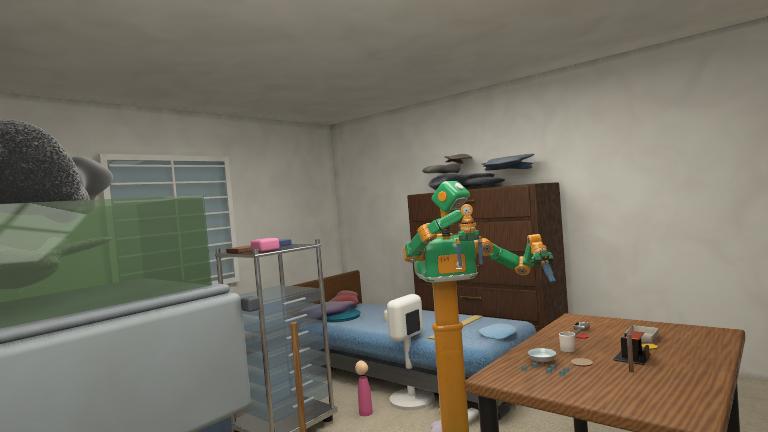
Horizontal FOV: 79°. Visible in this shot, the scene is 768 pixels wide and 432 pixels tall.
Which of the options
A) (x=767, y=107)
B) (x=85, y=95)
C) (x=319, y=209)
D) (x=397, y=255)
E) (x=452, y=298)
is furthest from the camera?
(x=319, y=209)

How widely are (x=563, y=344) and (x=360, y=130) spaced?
4.17m

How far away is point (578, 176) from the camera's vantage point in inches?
160.02

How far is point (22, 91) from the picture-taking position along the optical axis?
3495mm

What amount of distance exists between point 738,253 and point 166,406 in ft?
12.46

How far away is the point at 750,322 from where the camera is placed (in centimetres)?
336.5

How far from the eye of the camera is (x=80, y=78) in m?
3.30

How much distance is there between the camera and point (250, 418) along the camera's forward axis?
3.18 meters

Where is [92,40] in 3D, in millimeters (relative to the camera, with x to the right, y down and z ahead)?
(-1657, -998, 2642)

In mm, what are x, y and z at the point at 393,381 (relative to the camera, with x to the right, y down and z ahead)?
(72, 1261, 3540)

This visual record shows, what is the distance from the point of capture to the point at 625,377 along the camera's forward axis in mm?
1672

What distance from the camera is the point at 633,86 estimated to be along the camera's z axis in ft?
12.26

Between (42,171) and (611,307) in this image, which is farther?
(611,307)

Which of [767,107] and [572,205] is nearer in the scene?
[767,107]

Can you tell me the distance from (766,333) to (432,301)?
8.364ft

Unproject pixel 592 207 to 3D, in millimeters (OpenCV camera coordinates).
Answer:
(1799, -73, 4009)

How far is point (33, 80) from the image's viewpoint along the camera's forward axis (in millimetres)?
3260

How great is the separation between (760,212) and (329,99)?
362.7cm

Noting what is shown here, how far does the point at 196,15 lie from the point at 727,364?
284.4 centimetres

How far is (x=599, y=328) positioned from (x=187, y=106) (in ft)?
12.90

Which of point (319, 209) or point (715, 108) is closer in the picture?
point (715, 108)

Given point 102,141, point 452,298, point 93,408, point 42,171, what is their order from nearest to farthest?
point 93,408
point 42,171
point 452,298
point 102,141

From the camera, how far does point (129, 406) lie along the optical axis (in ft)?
4.62
